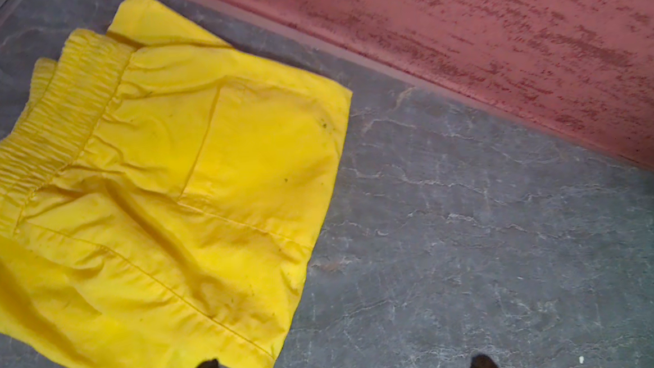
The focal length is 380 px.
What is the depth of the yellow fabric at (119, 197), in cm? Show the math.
Actual size ~ 28.7 cm
Edges: (51, 358), (194, 24)
Apparent size = sqrt((194 - 51)**2 + (358 - 24)**2) = 363 px
Distance = focal length * actual size / apparent size = 380 * 28.7 / 363 = 30.0 cm
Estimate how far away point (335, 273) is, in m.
0.368
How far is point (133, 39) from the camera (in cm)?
36.9
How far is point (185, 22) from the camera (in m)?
0.381
